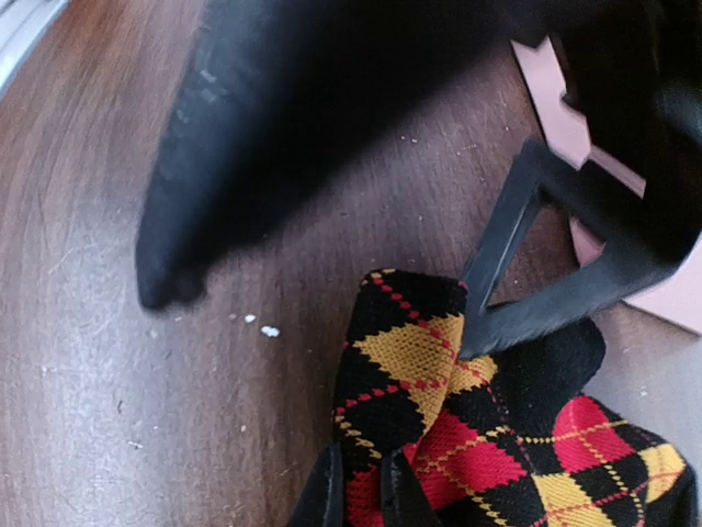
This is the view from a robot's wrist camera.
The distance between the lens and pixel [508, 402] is 117 mm.
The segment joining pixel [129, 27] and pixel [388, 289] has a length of 183 mm.
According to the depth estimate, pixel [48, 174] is 98 mm from the camera.
